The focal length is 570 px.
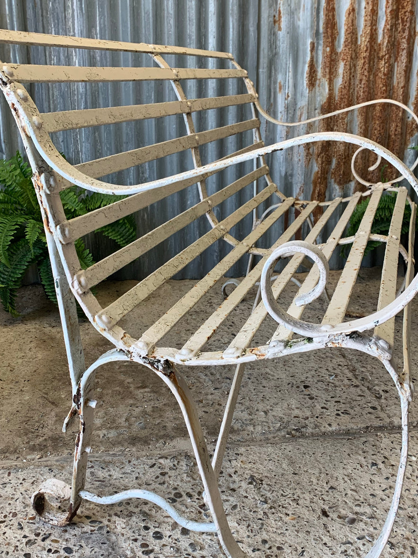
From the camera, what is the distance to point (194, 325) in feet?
9.81

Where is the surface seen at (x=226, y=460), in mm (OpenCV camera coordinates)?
(58, 617, 1916)

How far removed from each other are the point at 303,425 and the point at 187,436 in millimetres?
433

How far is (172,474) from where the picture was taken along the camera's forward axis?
1.86 m

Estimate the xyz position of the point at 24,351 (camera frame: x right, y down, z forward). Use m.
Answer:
(-0.89, 0.35, 2.75)

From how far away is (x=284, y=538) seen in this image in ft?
5.18

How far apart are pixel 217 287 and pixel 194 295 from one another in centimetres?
205

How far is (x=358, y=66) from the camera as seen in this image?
353 cm

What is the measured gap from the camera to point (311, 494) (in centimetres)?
175

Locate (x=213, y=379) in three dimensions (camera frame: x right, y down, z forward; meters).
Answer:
(0.02, 0.44, 2.49)

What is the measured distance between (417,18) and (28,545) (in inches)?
137

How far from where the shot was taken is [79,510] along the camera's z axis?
67.4 inches

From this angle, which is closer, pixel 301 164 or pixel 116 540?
pixel 116 540

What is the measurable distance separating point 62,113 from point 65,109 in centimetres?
220

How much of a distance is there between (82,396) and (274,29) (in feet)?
8.96

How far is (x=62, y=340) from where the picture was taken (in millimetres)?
2875

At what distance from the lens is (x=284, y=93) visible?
3.52m

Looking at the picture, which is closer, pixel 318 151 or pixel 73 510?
pixel 73 510

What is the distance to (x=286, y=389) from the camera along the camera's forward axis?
2.37 m

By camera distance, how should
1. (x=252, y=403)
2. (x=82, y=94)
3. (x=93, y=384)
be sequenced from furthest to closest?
(x=82, y=94), (x=252, y=403), (x=93, y=384)

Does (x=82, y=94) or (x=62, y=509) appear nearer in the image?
(x=62, y=509)

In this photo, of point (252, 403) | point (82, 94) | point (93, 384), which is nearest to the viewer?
point (93, 384)

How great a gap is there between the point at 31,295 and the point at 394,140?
2.45 m
